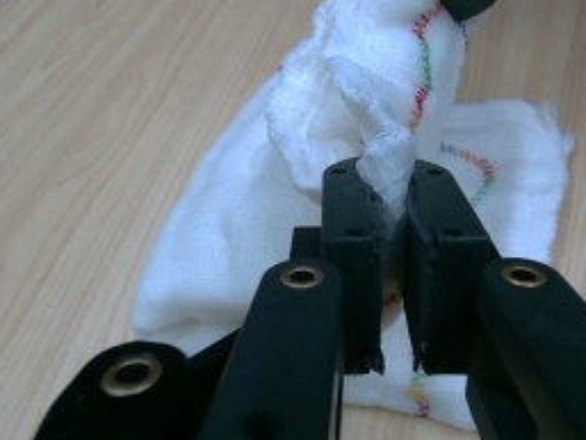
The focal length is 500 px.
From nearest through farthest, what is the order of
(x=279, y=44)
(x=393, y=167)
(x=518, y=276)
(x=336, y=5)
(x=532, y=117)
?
(x=518, y=276) < (x=393, y=167) < (x=336, y=5) < (x=532, y=117) < (x=279, y=44)

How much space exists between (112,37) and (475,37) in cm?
20.6

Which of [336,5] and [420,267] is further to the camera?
[336,5]

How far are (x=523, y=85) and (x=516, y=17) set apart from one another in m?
0.053

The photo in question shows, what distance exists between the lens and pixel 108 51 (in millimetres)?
293

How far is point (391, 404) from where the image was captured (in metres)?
0.158

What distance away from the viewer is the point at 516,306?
0.065 m

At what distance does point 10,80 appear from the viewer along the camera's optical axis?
294mm

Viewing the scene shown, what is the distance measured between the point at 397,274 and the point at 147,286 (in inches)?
4.76

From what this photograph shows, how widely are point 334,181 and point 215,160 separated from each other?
130 millimetres

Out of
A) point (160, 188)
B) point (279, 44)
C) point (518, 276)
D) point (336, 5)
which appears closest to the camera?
point (518, 276)

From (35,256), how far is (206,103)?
0.104 metres

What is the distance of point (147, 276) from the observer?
0.640 ft

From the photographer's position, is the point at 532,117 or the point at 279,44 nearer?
the point at 532,117

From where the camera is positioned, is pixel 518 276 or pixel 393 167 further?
pixel 393 167

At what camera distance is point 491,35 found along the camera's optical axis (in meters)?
0.245

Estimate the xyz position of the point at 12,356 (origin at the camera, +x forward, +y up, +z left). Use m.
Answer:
(0.196, -0.051, 0.103)

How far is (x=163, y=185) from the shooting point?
22.9cm

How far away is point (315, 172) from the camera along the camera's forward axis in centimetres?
10.8

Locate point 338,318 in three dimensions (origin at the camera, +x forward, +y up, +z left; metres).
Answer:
(0.067, -0.013, -0.006)

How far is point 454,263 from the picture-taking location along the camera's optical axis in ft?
0.252

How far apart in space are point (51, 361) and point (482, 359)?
16.7 cm

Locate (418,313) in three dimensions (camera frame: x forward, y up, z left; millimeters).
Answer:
(85, -16, -22)
